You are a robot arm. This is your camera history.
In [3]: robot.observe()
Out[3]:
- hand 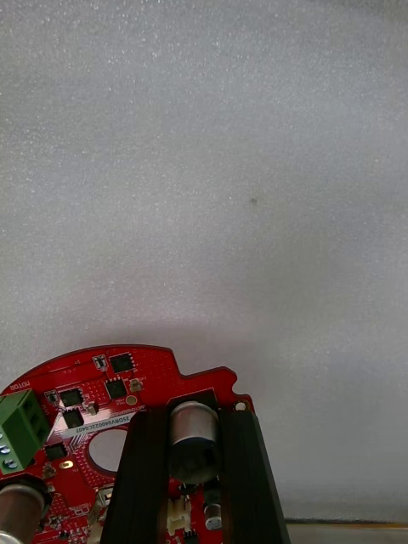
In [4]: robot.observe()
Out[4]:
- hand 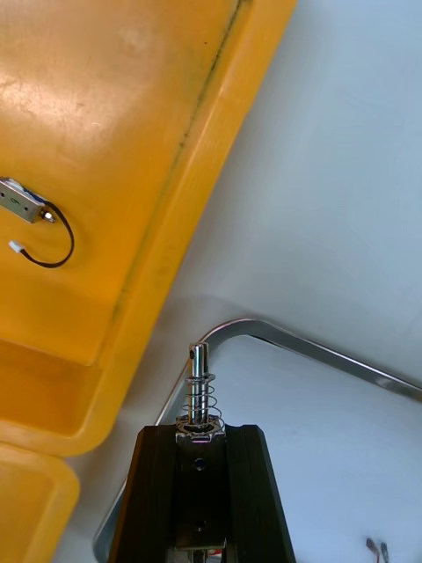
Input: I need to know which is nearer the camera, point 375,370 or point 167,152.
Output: Closer: point 167,152
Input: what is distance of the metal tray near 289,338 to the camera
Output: Approximately 23.5 centimetres.
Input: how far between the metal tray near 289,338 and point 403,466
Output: Looks like 20.2 centimetres.
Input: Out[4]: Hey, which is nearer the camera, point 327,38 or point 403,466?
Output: Point 327,38, by the look of it.
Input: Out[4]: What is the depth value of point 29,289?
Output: 23.7 centimetres from the camera.
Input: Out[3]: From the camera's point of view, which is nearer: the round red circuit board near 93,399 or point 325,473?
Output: The round red circuit board near 93,399 is closer.
